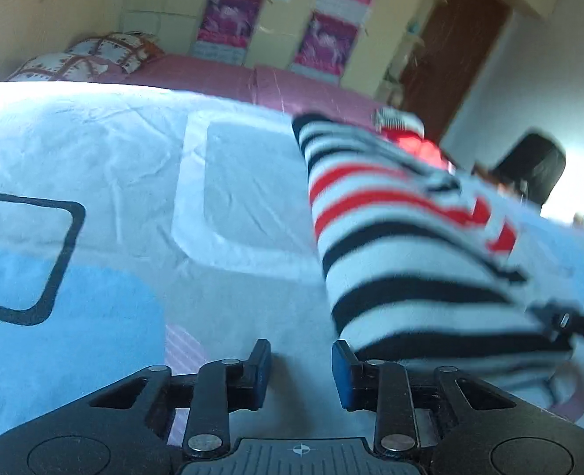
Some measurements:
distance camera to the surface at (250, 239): 21.4 centimeters
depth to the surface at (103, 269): 15.7 centimeters
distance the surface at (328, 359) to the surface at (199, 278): 8.2 centimeters
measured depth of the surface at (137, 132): 26.7 centimeters
